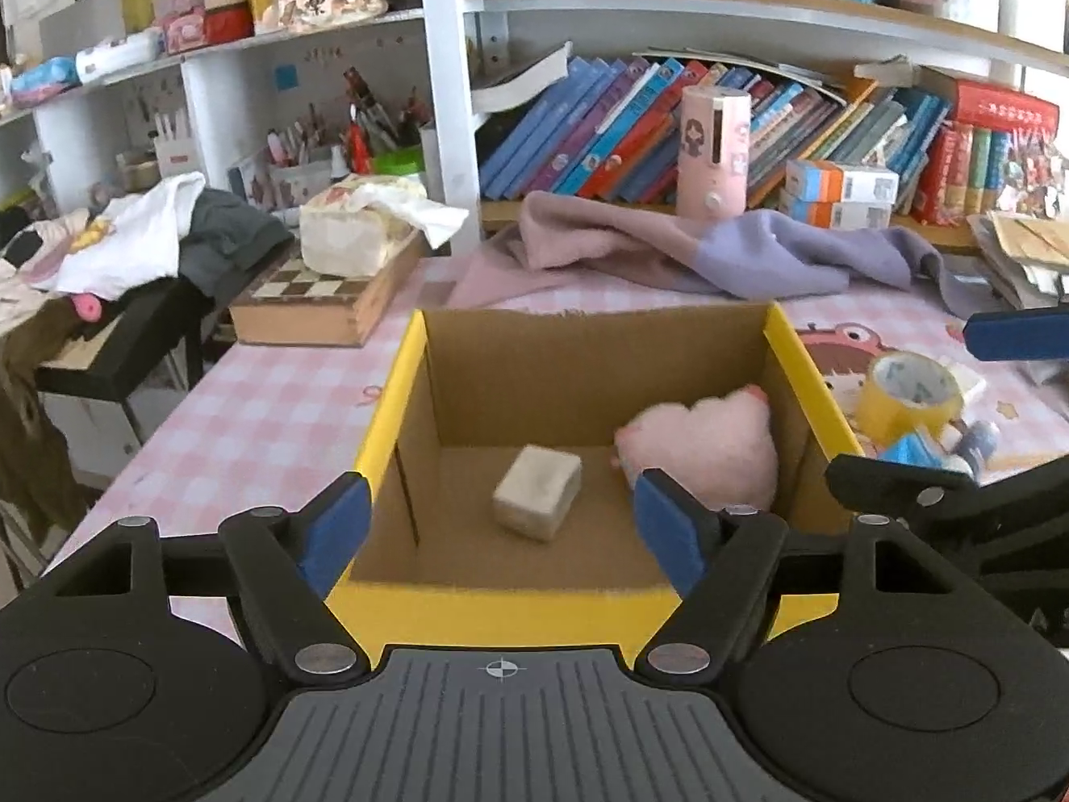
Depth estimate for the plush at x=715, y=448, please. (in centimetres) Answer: 32.5 cm
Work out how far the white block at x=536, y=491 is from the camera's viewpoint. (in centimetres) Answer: 35.4 cm
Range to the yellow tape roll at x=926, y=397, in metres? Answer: 0.405 m
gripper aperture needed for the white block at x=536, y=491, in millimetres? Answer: 43 mm
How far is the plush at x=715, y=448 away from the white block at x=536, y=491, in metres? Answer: 0.109 m
